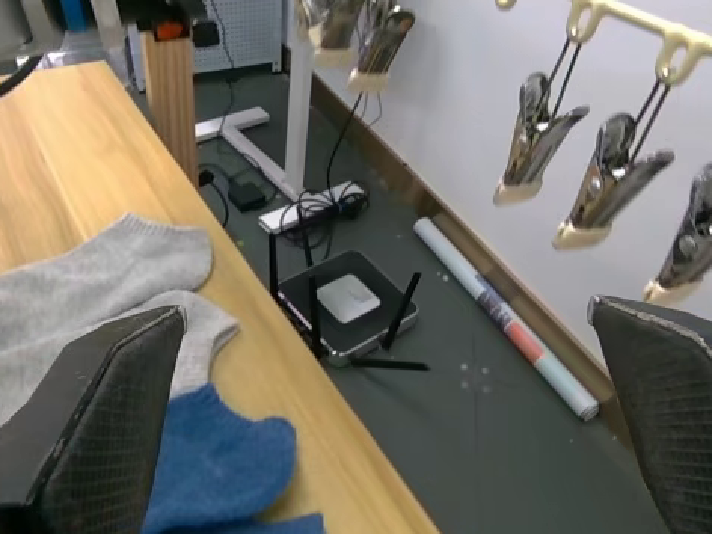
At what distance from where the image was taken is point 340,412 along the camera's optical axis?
1.176 feet

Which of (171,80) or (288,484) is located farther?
(171,80)

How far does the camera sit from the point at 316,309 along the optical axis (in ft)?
3.877

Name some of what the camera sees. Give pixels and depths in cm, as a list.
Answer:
- black box (349, 302): 123.0 cm

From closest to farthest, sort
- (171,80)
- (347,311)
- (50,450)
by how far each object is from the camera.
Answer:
(50,450) < (171,80) < (347,311)

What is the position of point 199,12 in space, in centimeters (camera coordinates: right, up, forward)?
(-8.1, 13.3, 30.2)

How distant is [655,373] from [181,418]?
0.287m

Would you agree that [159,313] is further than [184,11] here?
No

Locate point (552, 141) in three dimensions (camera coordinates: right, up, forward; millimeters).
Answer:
(99, 63, 296)

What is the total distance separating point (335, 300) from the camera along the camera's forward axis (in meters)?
1.228

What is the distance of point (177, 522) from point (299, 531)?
0.196 ft

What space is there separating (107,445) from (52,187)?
0.480 metres

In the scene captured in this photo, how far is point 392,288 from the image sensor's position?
4.189 feet

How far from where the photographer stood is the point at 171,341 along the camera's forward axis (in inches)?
3.92

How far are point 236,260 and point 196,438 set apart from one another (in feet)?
0.500

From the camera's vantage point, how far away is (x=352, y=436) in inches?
13.68

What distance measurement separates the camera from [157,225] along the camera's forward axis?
436mm

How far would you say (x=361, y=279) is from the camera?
1.281 metres
